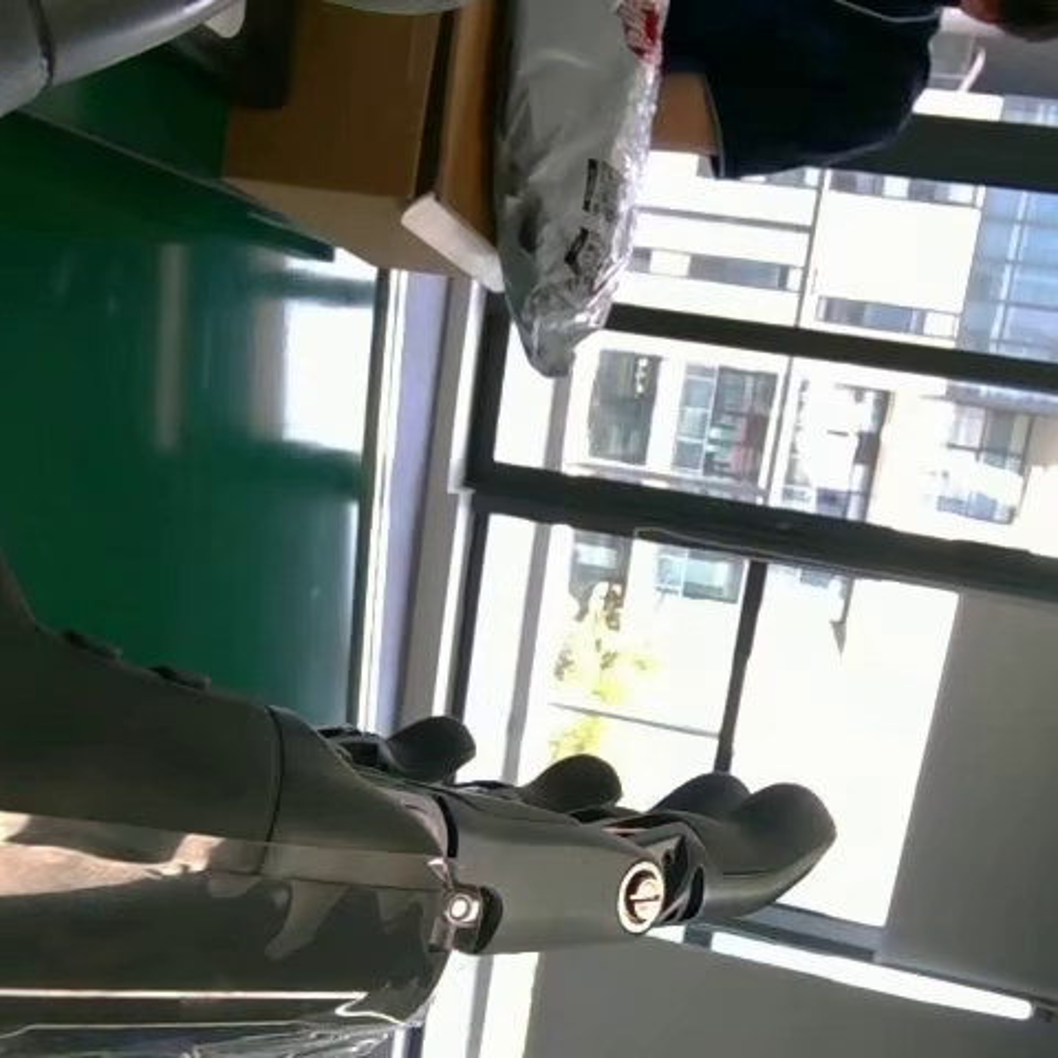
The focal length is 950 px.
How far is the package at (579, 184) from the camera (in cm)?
56.0
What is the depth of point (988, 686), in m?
2.36
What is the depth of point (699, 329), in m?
2.54
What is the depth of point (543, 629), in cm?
271.6
